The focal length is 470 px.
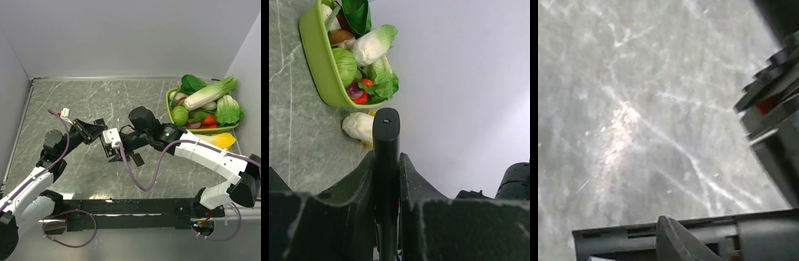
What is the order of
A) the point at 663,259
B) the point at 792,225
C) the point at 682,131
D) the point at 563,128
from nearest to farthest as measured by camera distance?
the point at 663,259 → the point at 792,225 → the point at 563,128 → the point at 682,131

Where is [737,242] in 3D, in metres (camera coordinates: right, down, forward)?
(0.024, 0.040, 0.172)

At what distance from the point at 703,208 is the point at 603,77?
0.151m

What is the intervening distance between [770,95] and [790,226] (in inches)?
1.87

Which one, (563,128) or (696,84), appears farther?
(696,84)

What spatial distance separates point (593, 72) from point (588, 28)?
44 millimetres

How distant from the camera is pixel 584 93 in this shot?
42.3 centimetres

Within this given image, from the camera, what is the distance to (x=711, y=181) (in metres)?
0.444

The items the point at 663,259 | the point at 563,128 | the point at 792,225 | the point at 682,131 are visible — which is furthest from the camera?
the point at 682,131

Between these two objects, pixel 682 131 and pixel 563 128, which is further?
pixel 682 131

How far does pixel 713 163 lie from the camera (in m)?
0.450

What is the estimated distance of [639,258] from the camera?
171mm

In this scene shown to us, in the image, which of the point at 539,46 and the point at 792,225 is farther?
the point at 539,46

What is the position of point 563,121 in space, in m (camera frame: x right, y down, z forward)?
(-0.092, -0.008, 0.408)

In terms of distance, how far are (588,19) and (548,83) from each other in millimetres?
77

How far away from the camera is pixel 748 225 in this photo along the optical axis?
17.4 cm

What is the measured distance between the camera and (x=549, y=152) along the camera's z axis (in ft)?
1.296

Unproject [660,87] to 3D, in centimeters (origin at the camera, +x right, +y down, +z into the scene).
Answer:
(-0.9, -3.9, 45.3)

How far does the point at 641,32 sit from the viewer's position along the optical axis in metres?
0.464

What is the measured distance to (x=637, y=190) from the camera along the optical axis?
41.5cm

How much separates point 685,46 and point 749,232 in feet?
1.073

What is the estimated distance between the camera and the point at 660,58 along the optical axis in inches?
18.23

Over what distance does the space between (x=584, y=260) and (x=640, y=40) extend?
12.66 inches
